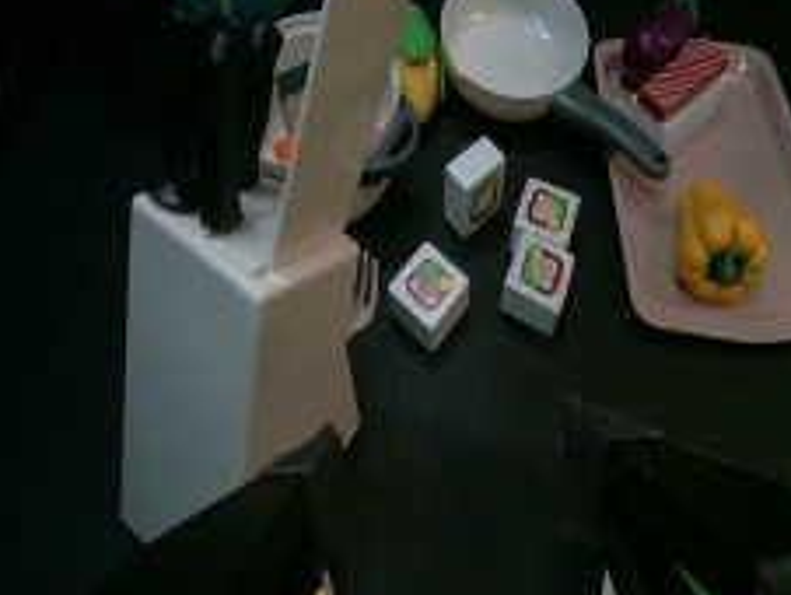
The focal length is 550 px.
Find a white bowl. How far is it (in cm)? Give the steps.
Position in the image: (512, 36)
Edges: (442, 43), (589, 43)
Size in pixels = 589 - 442 = 147 px
Physical size ≈ 11.6 cm
Depth = focal length × physical size / size in pixels = 550 × 11.6 / 147 = 43.4 cm
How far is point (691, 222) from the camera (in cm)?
34.2
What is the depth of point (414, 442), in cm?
31.1
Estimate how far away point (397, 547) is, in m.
0.288
